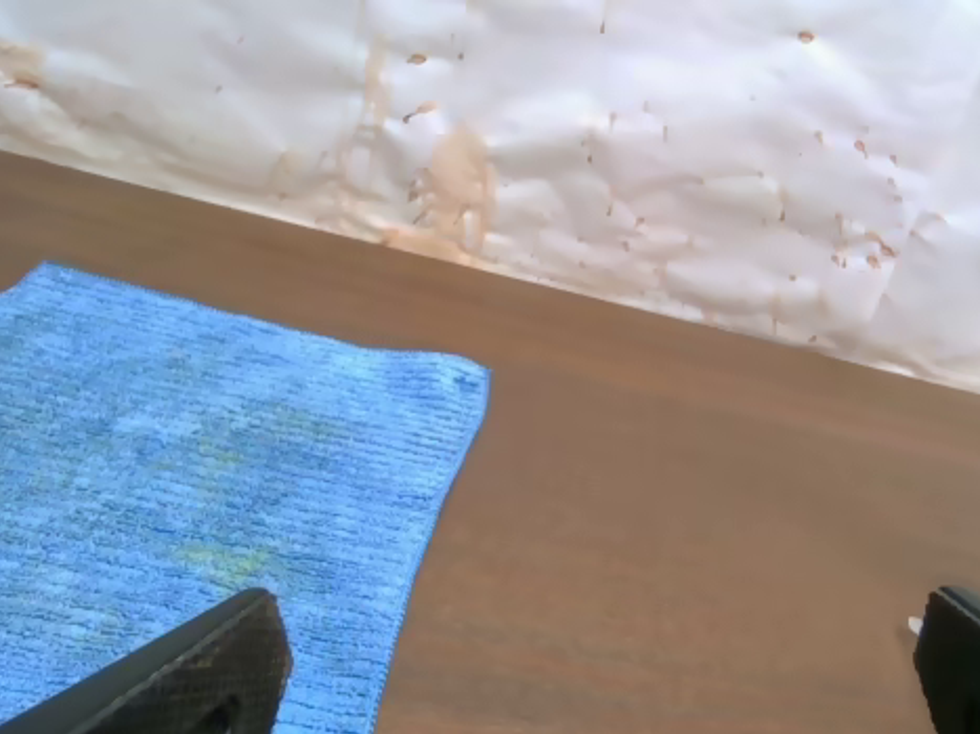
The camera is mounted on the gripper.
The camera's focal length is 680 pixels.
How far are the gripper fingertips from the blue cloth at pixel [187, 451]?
30.7cm
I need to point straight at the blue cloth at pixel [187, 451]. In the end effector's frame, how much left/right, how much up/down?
left: 20.9cm and down: 10.6cm
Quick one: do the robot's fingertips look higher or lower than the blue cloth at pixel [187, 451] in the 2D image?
lower
